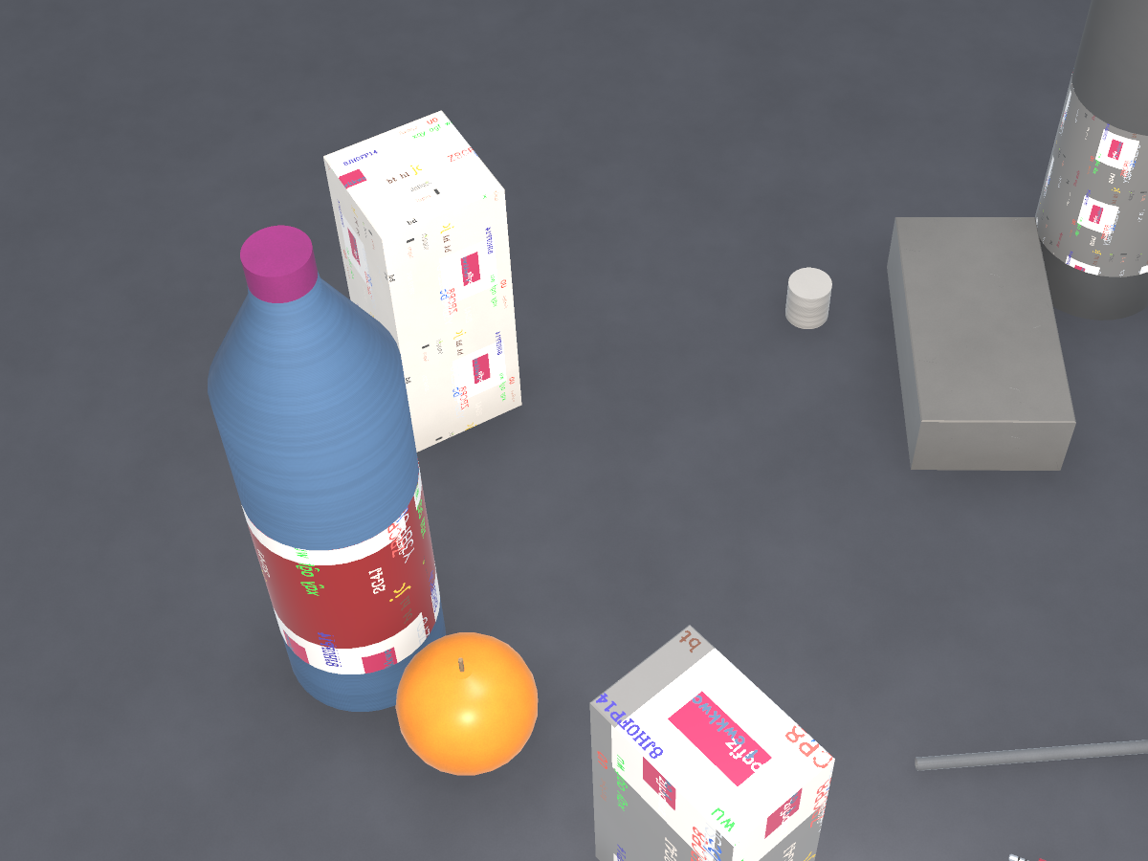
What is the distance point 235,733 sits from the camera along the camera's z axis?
911 mm

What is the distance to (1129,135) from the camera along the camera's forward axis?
3.156 feet

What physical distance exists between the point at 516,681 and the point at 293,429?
0.20 metres

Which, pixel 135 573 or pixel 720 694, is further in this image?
pixel 135 573

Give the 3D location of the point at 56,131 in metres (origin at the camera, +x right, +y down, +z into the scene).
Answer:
(-0.374, -0.216, 1.219)

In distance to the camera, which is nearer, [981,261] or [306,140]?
[981,261]

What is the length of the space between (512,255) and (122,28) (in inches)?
15.53

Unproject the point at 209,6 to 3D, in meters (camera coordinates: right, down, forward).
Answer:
(-0.283, -0.329, 1.305)

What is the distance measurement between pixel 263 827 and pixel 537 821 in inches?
5.60

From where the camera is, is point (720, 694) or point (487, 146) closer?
point (720, 694)

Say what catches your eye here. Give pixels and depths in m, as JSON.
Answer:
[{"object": "box", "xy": [431, 269], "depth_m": 0.919}, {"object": "bottle", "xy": [326, 475], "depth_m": 0.751}]

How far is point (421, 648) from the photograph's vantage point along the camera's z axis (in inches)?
35.35

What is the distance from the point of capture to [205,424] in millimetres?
1045

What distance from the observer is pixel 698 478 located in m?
1.01

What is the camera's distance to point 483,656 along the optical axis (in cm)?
85.9

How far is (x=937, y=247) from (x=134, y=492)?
1.697ft

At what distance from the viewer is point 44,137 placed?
1.22m

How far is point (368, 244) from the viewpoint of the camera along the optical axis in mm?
914
